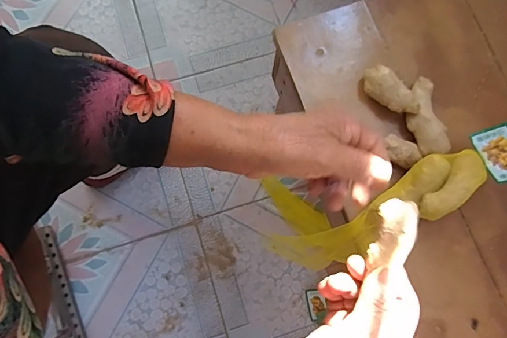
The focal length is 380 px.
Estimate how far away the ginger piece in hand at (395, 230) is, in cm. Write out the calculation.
Edges: (397, 198), (376, 269)
Actual size ≈ 5.6 cm
Size in pixels = √((397 − 376)² + (269 − 198)²) = 74 px
Distance from the camera = focal length × actual size ÷ size in pixels = 380 × 5.6 ÷ 74 = 28.8 cm
